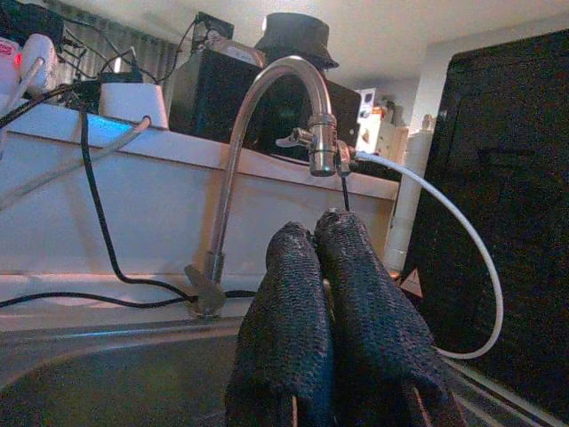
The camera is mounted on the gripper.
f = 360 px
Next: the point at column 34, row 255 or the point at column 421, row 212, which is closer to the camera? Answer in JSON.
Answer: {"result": "point at column 34, row 255"}
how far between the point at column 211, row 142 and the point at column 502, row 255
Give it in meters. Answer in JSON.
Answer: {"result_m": 0.409}
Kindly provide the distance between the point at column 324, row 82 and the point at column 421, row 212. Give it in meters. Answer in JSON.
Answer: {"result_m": 0.302}
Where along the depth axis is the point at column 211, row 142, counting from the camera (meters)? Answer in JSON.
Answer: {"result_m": 0.475}
